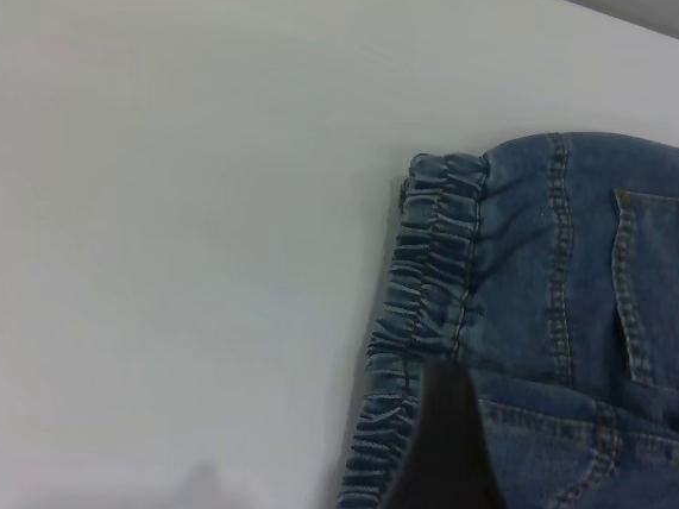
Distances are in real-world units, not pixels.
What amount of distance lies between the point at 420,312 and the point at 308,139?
4.72 inches

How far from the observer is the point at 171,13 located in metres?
0.422

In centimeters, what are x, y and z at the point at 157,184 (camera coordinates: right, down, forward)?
(-9.3, -3.6, 37.5)

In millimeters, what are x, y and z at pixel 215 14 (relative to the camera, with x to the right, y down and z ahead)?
(-72, -140, 430)

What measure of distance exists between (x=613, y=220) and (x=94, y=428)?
295mm

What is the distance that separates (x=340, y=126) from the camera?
41.8cm

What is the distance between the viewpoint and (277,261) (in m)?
0.373

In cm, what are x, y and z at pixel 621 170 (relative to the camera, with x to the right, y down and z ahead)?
(16.5, -4.9, 42.8)

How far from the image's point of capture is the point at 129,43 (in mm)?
407

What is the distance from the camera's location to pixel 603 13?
56.3cm

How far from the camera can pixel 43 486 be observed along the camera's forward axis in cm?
30.6

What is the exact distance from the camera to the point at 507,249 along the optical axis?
0.386 m

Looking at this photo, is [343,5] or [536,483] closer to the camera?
[536,483]

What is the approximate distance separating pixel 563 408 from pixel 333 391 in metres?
0.108

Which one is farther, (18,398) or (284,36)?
(284,36)

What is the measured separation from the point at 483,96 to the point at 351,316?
17.9cm

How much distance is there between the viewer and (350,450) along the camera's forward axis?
13.29 inches

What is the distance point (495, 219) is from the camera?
0.390 m

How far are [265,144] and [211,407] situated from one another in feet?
0.483
